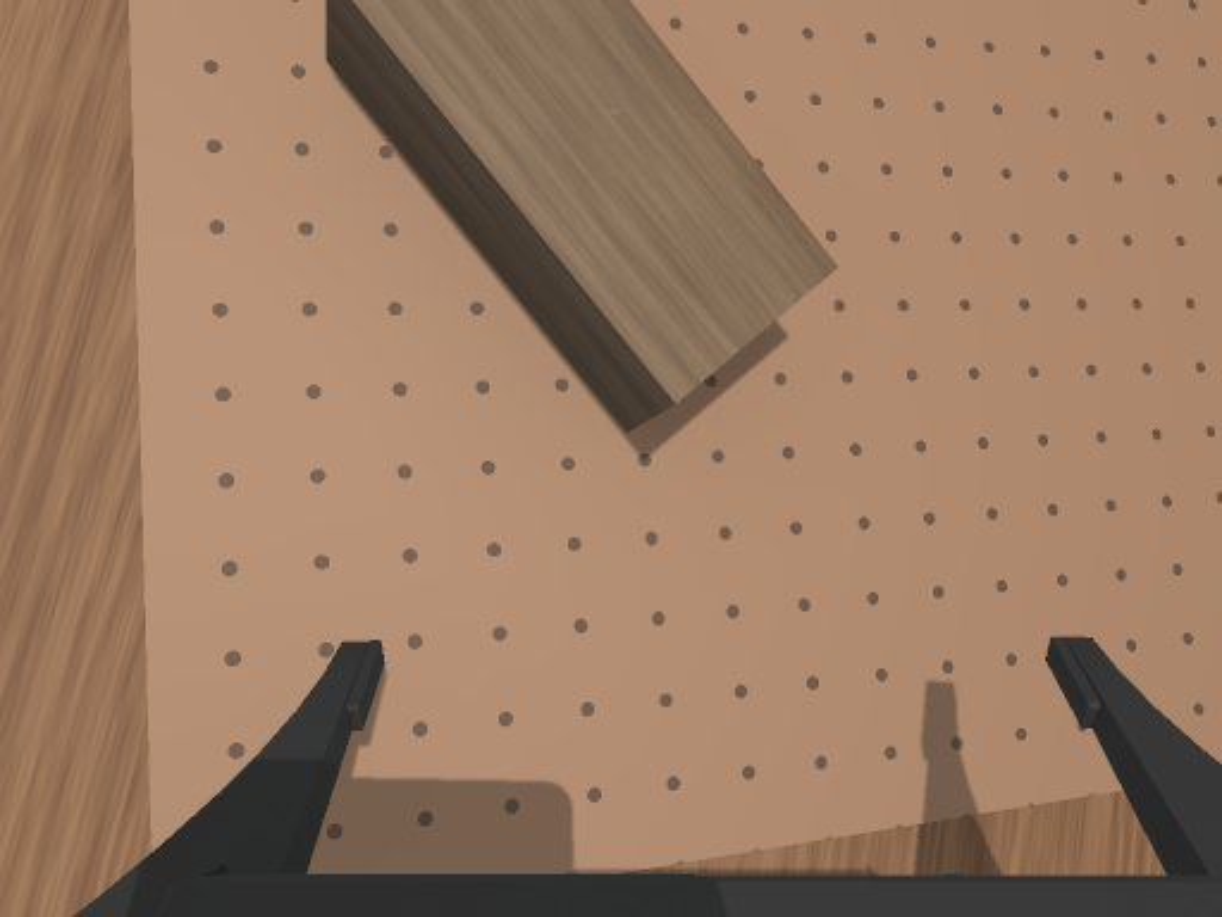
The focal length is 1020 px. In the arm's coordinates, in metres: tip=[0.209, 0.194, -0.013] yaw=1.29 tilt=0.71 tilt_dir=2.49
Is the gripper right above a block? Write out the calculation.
Block: pixel (585, 180)
Where the gripper would land if lowered straight down: (654, 643)
Error right in the image ≈ -0.020 m
Error up in the image ≈ 0.073 m
Image right, in the arm's axes = (cos(yaw), sin(yaw)) = (cos(1.29), sin(1.29)) = (0.277, 0.961)
Image up, in the arm's axes = (-sin(yaw), cos(yaw)) = (-0.961, 0.277)
Move = error right × image right + error up × image up = -0.020 × (0.277, 0.961) + 0.073 × (-0.961, 0.277) = (-0.076, 0.001) m
Target = tip + move = (0.209, 0.194) + (-0.076, 0.001) = (0.133, 0.195) m
Distance to move = √((-0.076)² + 0.001²) = 0.076 m
Lined up (within 0.02 m)? 0.076 ≥ 0.02, so no
